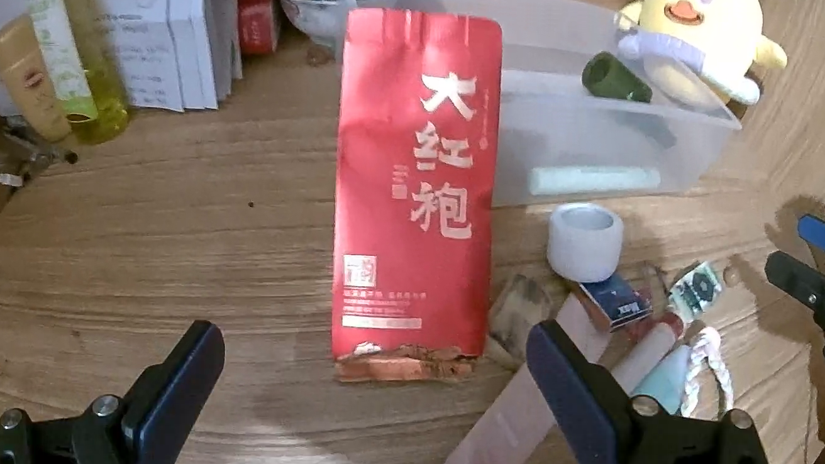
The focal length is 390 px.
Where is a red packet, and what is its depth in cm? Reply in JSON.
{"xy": [419, 78], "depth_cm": 12.0}
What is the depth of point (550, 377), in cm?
8.9
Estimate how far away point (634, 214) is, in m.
0.208
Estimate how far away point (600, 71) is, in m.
0.266
